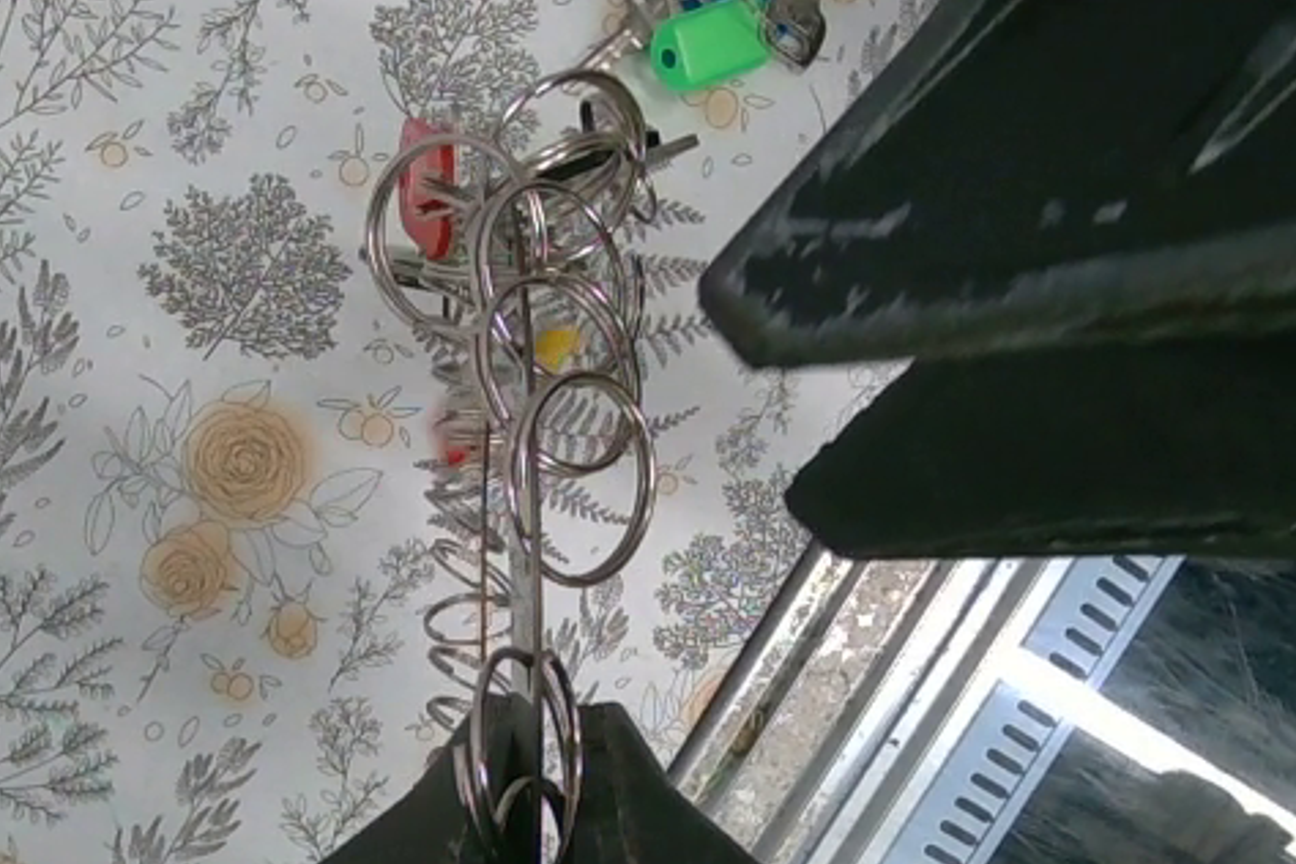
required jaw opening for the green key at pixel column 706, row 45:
23 millimeters
